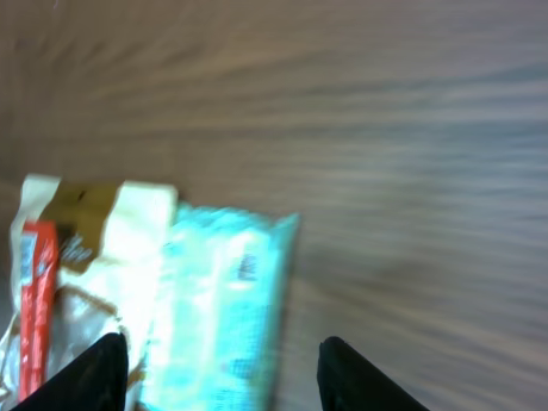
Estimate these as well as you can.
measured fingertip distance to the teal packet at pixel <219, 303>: 118mm
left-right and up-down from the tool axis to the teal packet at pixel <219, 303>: left 4mm / down 62mm
